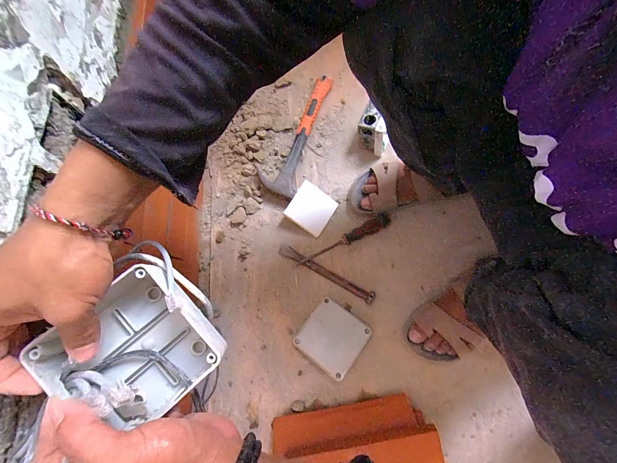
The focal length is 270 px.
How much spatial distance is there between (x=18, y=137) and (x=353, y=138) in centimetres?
54.2

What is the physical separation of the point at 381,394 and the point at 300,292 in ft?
0.754

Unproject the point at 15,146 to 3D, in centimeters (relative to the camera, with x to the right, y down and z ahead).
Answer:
(-26.6, -7.7, 24.8)

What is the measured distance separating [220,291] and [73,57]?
1.322 feet

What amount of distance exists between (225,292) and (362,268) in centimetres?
27.6

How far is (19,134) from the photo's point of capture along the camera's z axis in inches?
9.95

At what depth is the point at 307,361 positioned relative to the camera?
1.669 feet

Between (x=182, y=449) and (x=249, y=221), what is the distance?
1.413 feet

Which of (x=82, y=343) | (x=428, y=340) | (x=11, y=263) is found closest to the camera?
(x=11, y=263)

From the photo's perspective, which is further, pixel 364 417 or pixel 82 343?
pixel 364 417

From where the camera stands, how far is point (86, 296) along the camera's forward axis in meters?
0.179

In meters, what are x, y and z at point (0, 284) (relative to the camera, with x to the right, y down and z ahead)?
(-0.180, 0.031, 0.160)

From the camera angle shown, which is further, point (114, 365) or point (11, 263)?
point (114, 365)

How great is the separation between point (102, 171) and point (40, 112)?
0.178 m

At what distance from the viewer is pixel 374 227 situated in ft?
1.821

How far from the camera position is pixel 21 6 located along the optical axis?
0.846 feet

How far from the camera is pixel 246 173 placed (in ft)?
1.947

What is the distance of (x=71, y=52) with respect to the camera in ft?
1.027

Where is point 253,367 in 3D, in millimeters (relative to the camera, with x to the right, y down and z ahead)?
(-103, 252, 508)

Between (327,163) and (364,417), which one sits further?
(327,163)

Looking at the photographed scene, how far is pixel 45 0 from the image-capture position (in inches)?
11.11

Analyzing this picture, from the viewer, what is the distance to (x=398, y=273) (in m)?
0.550

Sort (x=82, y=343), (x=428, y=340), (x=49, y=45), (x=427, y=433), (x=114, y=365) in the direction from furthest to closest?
(x=428, y=340) → (x=427, y=433) → (x=49, y=45) → (x=114, y=365) → (x=82, y=343)
